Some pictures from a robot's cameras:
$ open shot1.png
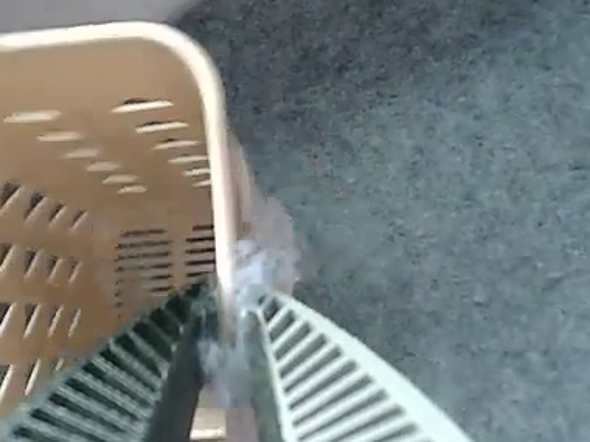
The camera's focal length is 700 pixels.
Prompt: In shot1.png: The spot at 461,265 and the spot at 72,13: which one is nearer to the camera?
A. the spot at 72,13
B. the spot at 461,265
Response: B. the spot at 461,265

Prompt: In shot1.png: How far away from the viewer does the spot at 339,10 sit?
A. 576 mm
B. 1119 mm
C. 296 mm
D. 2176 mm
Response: C. 296 mm

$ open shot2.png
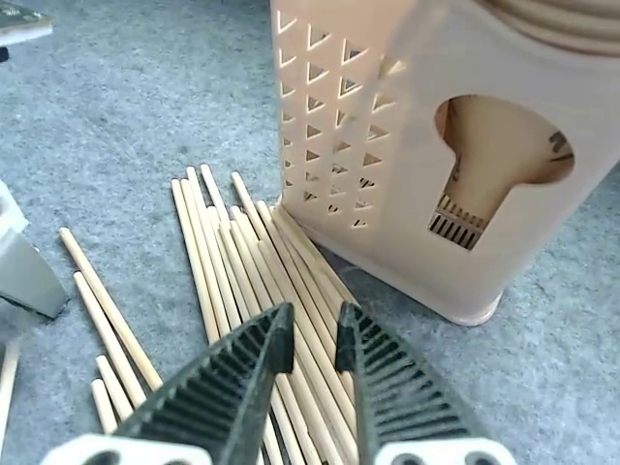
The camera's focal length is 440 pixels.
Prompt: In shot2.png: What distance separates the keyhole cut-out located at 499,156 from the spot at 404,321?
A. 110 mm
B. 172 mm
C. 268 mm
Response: A. 110 mm

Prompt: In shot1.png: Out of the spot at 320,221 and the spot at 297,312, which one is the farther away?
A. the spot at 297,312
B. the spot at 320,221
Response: B. the spot at 320,221

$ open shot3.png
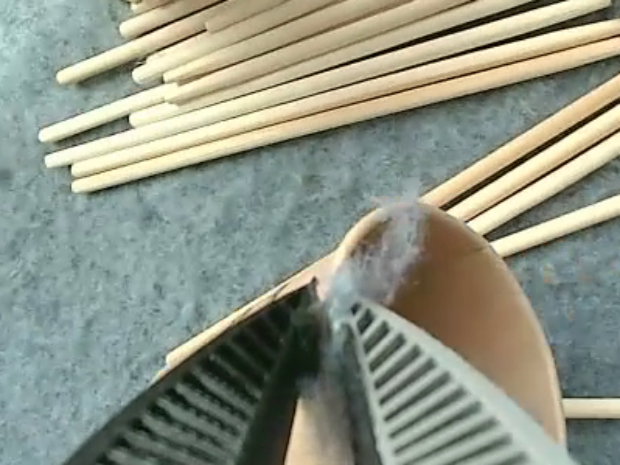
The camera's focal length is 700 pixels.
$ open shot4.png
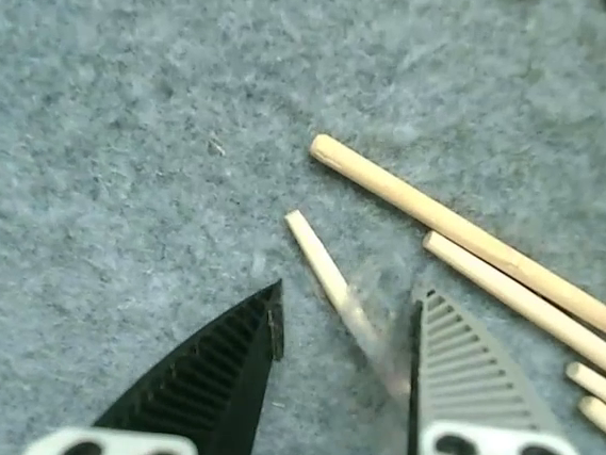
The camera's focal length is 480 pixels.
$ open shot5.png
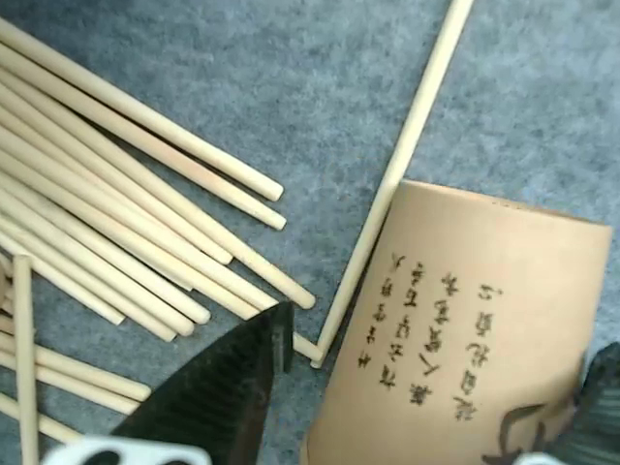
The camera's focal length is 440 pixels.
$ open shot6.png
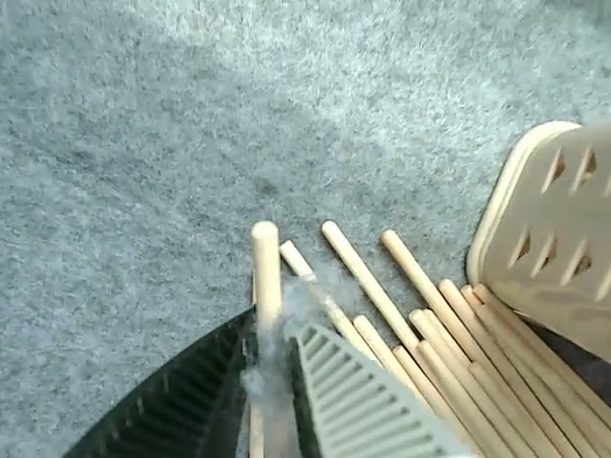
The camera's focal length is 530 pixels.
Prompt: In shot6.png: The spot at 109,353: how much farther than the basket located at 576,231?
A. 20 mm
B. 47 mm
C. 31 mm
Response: B. 47 mm

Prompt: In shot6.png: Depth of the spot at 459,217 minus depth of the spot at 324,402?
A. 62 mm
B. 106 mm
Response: B. 106 mm

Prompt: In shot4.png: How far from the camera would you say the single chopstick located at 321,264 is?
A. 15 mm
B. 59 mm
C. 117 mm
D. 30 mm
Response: C. 117 mm

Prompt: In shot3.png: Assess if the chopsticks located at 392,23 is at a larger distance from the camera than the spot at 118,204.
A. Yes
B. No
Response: B. No

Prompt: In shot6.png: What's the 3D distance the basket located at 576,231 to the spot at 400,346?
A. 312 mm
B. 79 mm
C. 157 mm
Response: B. 79 mm

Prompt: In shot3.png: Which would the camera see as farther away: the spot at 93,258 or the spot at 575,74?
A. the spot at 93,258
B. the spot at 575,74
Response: A. the spot at 93,258

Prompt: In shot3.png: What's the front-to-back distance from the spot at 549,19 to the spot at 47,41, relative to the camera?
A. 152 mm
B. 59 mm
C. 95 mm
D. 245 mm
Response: B. 59 mm

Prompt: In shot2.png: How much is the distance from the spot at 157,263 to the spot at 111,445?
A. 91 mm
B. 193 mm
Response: B. 193 mm

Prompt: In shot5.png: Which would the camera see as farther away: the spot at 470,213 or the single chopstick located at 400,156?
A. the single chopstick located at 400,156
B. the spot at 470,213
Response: A. the single chopstick located at 400,156

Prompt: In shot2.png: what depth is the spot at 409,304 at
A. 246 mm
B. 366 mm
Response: A. 246 mm

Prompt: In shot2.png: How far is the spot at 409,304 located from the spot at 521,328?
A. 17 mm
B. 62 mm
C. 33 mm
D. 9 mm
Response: B. 62 mm

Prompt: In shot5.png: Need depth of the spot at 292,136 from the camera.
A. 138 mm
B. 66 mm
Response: A. 138 mm

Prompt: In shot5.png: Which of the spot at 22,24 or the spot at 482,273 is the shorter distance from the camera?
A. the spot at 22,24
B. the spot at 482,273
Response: B. the spot at 482,273

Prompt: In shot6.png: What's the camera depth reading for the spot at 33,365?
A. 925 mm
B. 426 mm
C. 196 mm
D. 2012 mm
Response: C. 196 mm

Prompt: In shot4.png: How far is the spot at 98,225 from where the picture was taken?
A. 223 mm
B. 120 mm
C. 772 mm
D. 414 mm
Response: B. 120 mm

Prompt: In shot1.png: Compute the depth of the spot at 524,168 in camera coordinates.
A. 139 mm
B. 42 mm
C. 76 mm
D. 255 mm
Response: D. 255 mm

